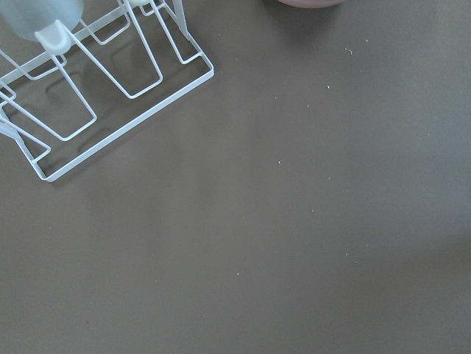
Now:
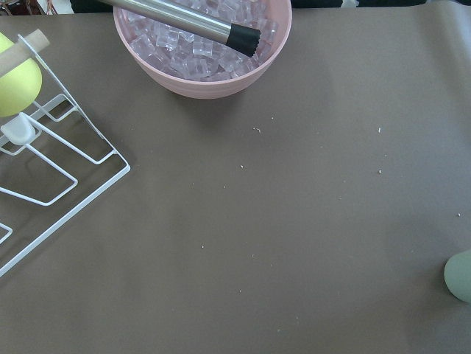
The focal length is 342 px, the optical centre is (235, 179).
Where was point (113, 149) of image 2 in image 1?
[200, 51]
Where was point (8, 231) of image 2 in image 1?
[93, 117]
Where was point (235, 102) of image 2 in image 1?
[328, 19]
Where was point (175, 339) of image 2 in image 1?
[243, 245]
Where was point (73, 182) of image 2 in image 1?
[159, 78]
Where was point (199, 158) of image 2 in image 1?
[284, 73]
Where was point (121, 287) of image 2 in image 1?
[195, 188]
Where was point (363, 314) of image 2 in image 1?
[435, 253]
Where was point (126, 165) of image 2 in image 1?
[210, 70]
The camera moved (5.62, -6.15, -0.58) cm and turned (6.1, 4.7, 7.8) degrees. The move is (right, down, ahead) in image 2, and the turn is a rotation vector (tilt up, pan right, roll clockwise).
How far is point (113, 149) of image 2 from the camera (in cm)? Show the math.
Match in image 1: (200, 51)
Lens distortion: small
Corrected for the turn = (200, 51) rotated by (-6.1, -4.7, -7.8) degrees = (159, 97)
Disparity in y = 97 − 149 = -52 px
Pixels from centre = 97 − 179 = -82 px
Depth = (focal length × move down − pixels from centre × move ahead) ÷ disparity = (342 × (-6.15) − (-82) × (-0.58)) ÷ (-52) = (-2103.3 − 47.56) ÷ (-52) = -2150.86 ÷ (-52) = 41.4 cm
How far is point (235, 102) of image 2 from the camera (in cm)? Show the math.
Match in image 1: (328, 19)
Lens distortion: small
Corrected for the turn = (328, 19) rotated by (-6.1, -4.7, -7.8) degrees = (276, 55)
Disparity in y = 55 − 102 = -47 px
Pixels from centre = 55 − 179 = -124 px
Depth = (focal length × move down − pixels from centre × move ahead) ÷ disparity = (342 × (-6.15) − (-124) × (-0.58)) ÷ (-47) = (-2103.3 − 71.92) ÷ (-47) = -2175.22 ÷ (-47) = 46.3 cm
